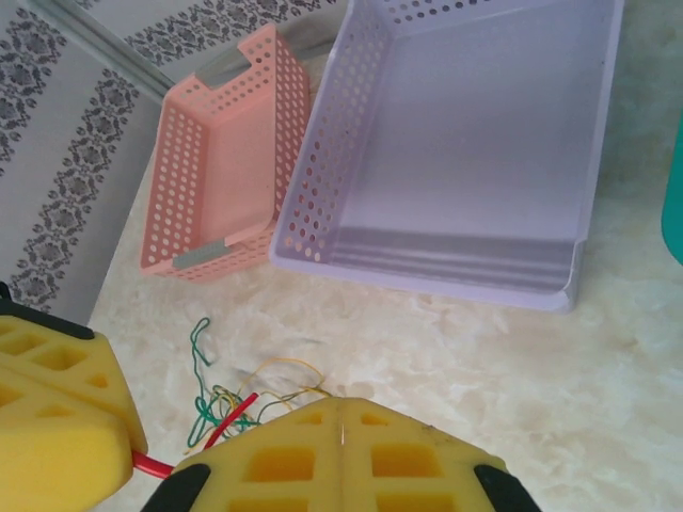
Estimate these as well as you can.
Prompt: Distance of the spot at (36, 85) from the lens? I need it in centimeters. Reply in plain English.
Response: Depth: 65.2 cm.

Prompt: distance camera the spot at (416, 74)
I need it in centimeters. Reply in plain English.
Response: About 46.9 cm from the camera.

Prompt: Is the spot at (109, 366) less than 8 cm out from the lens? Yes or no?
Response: No.

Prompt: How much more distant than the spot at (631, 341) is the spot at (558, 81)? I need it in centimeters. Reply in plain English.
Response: Something like 8.8 cm.

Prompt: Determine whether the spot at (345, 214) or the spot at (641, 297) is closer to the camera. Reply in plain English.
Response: The spot at (641, 297) is nearer the lens.

